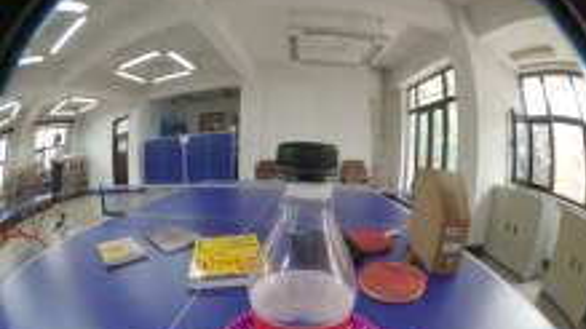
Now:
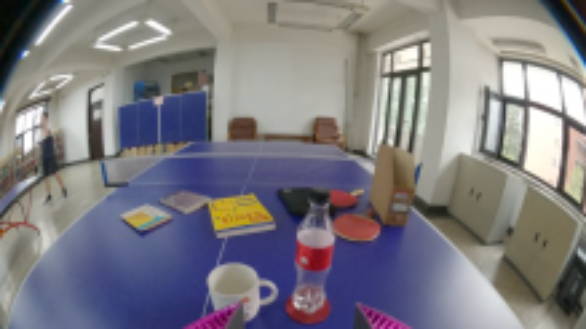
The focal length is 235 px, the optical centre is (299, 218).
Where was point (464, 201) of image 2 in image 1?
[500, 238]
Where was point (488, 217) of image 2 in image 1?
[525, 252]
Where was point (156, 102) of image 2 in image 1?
[182, 140]
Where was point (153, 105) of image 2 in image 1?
[179, 143]
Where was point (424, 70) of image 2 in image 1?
[449, 101]
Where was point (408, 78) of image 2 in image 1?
[434, 112]
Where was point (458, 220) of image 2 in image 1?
[495, 260]
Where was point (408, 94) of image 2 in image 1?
[435, 129]
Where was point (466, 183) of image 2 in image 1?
[502, 217]
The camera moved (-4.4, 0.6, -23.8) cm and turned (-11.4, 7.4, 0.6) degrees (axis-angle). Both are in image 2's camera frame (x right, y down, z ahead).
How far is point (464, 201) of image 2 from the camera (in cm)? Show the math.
In image 1: (500, 238)
Lens distortion: too large to triangulate
Estimated depth ≈ 261.1 cm
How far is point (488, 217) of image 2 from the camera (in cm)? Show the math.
In image 1: (525, 252)
Lens distortion: too large to triangulate
Estimated depth ≈ 213.7 cm
